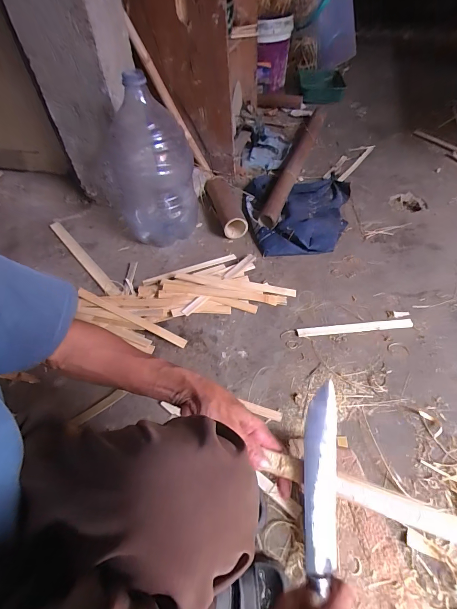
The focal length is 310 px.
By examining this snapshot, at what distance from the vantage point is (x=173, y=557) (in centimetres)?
17.9

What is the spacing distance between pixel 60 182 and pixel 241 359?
114.7cm

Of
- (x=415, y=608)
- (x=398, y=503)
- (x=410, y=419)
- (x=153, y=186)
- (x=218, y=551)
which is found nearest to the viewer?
(x=218, y=551)

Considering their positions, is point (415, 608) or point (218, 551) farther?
point (415, 608)

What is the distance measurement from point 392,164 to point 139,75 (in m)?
1.093

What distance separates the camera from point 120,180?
104.4 cm

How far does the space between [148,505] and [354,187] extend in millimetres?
1323

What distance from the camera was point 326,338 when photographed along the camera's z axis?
813mm

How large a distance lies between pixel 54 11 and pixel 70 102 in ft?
0.644

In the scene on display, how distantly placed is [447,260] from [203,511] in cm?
108.6

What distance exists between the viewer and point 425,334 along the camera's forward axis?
0.803 meters

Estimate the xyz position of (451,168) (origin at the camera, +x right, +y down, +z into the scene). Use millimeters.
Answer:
(942, -573, 1315)

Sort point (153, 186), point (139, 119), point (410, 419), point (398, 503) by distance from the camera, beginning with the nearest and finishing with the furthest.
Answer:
point (398, 503) → point (410, 419) → point (139, 119) → point (153, 186)

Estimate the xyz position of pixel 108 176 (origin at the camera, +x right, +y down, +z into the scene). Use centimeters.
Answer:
(-41.0, -43.8, 106.4)

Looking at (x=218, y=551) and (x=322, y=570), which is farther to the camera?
(x=322, y=570)

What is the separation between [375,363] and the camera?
0.761 metres

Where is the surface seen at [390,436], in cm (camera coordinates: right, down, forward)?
(34.0, 27.7, 65.3)

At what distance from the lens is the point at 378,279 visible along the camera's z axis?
93.1cm

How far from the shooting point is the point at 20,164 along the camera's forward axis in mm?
1377

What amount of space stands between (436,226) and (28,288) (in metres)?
1.221

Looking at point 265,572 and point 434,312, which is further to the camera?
point 434,312

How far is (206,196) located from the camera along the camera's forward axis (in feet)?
4.005

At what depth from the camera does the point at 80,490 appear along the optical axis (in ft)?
0.733
